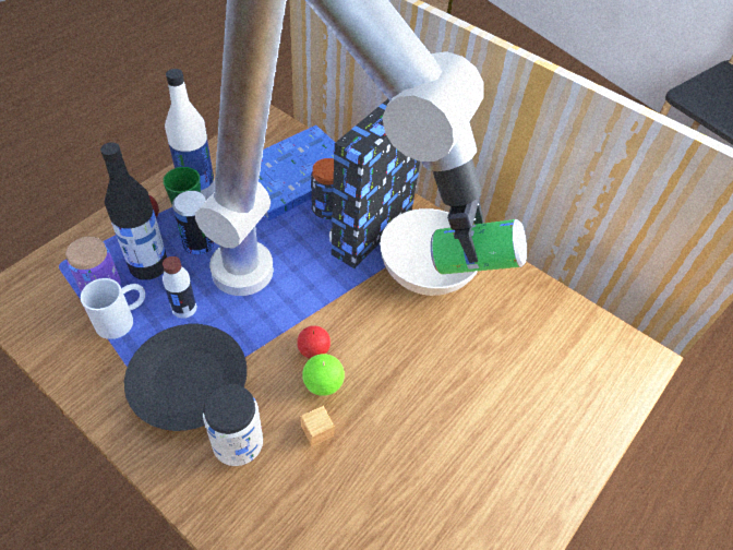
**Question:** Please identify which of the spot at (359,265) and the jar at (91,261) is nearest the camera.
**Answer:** the jar at (91,261)

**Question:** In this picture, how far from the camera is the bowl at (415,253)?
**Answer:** 1319 millimeters

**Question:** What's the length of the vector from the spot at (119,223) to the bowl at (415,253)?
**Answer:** 570 millimeters

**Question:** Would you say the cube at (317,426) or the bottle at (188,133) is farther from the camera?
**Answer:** the bottle

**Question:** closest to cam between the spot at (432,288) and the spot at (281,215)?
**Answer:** the spot at (432,288)

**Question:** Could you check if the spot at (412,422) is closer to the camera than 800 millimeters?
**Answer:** no

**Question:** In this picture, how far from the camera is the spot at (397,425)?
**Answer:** 1093 millimeters

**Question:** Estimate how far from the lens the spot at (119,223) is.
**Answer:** 1116 millimeters

